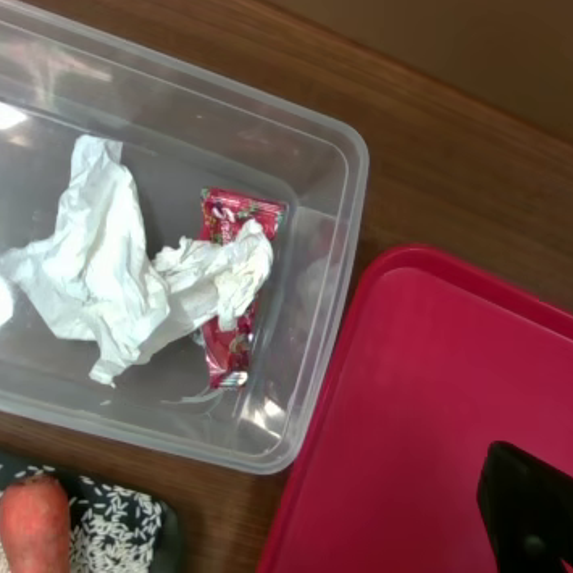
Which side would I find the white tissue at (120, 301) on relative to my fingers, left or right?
left
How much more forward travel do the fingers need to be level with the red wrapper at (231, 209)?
~10.3 inches
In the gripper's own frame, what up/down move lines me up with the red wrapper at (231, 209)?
1.4 inches down
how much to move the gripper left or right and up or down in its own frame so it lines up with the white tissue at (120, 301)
2.5 inches to the left / 2.8 inches down
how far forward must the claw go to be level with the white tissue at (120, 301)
~7.8 inches
